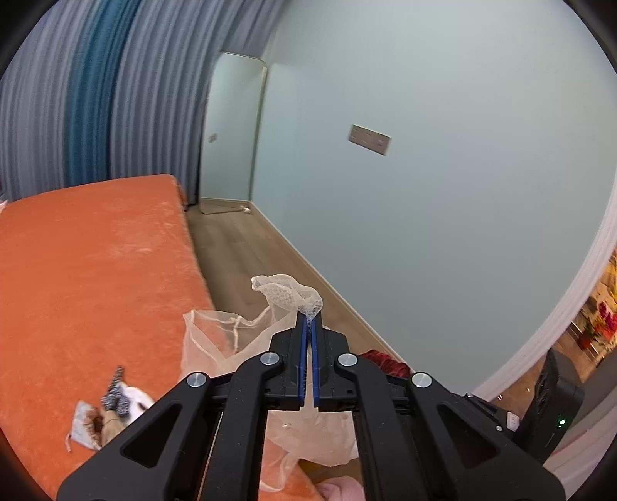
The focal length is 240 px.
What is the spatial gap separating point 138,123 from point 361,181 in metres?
1.677

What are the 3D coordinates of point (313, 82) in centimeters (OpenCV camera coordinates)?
(2.6, -109.1, 126.0)

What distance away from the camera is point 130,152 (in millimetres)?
1340

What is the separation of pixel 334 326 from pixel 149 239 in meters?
0.996

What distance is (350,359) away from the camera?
3.17 inches

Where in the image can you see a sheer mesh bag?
[287,295]

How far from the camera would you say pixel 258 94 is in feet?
5.705

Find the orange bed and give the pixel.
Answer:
(88, 261)

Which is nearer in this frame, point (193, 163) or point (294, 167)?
point (294, 167)

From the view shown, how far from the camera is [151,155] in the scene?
146.7cm

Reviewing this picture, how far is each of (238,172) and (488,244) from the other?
1.993 meters

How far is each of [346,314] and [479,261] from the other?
795 mm

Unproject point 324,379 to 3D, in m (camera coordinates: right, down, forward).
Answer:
(0.005, 0.045, 0.075)

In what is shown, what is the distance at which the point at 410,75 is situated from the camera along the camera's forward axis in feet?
2.514

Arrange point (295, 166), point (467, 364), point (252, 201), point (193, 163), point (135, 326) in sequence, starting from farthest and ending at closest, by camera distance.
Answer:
point (252, 201), point (193, 163), point (295, 166), point (467, 364), point (135, 326)

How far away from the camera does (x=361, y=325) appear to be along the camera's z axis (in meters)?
1.230

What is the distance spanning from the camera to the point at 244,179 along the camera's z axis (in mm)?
2092

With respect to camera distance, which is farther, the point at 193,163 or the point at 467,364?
the point at 193,163

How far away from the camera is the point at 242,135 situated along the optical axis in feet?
6.125
